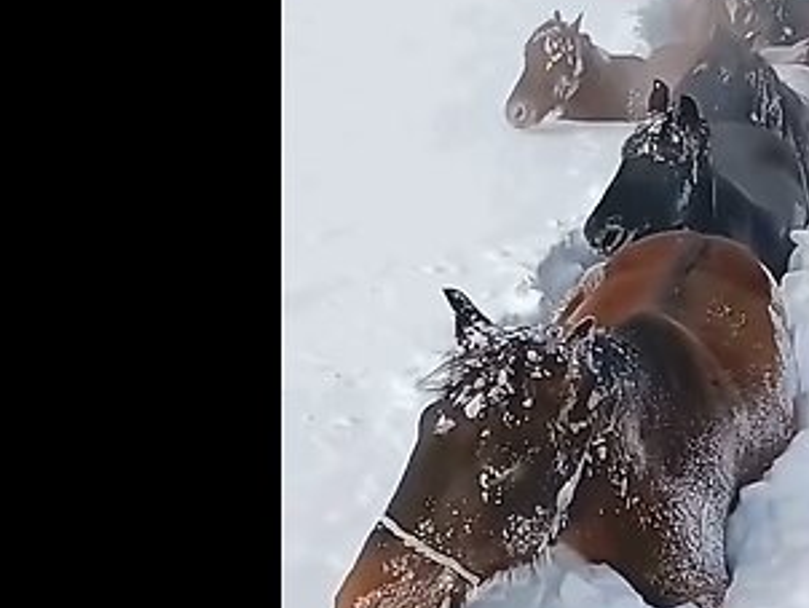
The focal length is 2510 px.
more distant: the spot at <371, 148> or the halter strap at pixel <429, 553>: The spot at <371, 148>
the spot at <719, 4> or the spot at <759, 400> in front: The spot at <759, 400>
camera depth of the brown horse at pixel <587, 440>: 4.61 meters
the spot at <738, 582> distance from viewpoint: 4.81 meters
